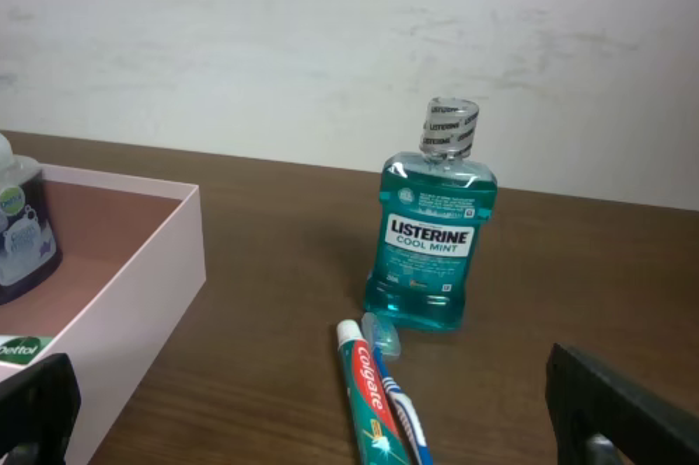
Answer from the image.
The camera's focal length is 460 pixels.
Annotating this image, I draw a line starting at the toothpaste at (x=376, y=402) and ending at the gripper. Does it head left or right?
left
Should someone who says the mouthwash at (x=427, y=243) appears left of the gripper in the wrist camera view be corrected?
yes
Viewing the camera frame through a mirror by mistake, on which side of the gripper would the toothpaste at (x=376, y=402) seem to be, right or left?
left
